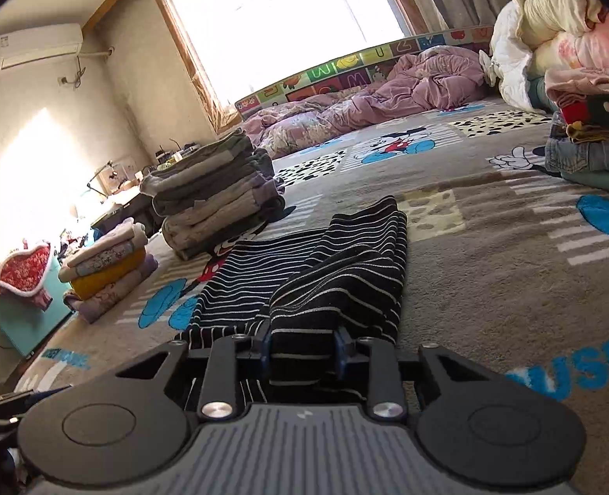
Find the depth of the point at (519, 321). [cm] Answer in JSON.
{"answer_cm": 15.2}
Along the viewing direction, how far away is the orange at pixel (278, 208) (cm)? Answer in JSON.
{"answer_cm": null}
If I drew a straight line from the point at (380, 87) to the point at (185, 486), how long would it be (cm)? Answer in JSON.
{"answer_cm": 160.2}
